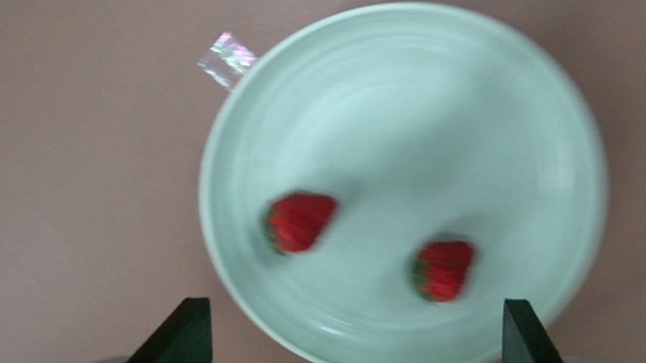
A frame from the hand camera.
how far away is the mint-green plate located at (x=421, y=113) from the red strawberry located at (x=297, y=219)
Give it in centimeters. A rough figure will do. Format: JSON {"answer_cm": 8}
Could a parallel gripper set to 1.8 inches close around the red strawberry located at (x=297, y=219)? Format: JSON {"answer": true}
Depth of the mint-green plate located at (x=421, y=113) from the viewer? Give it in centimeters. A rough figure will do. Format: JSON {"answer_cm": 26}
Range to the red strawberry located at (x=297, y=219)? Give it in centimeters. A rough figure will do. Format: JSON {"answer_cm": 24}
